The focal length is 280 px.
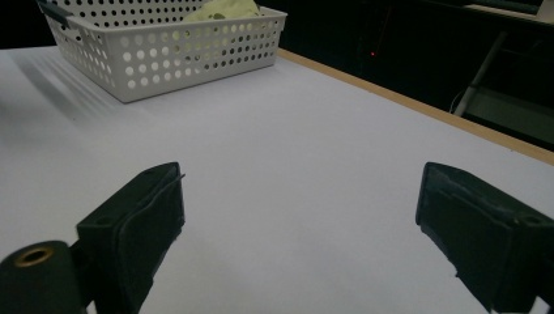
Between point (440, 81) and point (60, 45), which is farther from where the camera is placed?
point (440, 81)

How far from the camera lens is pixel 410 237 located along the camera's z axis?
0.219 m

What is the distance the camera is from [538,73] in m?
1.356

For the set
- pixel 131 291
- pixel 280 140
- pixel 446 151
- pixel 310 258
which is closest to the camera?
pixel 131 291

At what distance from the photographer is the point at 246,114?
0.342m

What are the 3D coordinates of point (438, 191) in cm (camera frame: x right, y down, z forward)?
(4.9, 1.0, 8.5)

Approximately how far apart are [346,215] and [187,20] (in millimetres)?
395

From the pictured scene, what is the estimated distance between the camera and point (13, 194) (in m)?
0.204

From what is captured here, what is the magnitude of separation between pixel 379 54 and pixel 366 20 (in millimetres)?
354

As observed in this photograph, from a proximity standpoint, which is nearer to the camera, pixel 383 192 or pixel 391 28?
pixel 383 192

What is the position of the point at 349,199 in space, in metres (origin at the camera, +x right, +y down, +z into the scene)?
(0.064, 0.036, 0.245)

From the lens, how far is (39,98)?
0.311m

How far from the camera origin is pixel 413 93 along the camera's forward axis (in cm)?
180.1

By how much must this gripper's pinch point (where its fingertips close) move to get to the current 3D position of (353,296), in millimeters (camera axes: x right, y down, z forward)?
(39, 77, 62)

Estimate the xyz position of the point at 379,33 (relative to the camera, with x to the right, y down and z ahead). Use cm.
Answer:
(66.9, -80.2, 181.9)

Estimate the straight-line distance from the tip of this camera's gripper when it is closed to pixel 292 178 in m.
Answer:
0.146

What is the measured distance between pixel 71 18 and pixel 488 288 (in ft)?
1.227

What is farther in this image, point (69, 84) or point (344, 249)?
point (69, 84)

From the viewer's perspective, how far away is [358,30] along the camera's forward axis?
5.172ft

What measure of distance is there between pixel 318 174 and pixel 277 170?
0.038 meters

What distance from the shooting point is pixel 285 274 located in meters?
0.181

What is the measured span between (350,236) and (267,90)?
256 millimetres

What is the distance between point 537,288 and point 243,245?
0.157 meters

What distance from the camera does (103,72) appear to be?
320 millimetres

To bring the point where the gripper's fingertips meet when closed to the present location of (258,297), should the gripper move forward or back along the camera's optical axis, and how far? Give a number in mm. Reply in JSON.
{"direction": "forward", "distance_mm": 54}

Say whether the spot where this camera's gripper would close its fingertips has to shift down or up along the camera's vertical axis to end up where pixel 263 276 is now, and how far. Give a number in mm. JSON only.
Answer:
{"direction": "down", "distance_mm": 66}

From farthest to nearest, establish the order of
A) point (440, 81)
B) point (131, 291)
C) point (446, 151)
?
point (440, 81)
point (446, 151)
point (131, 291)
